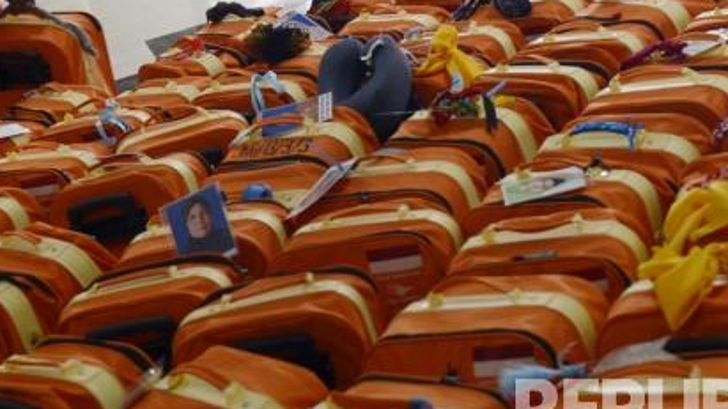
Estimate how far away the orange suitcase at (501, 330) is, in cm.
234.2
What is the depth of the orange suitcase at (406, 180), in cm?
303.9
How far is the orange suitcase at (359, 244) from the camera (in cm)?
280.3
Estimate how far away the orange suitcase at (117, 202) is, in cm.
343.9
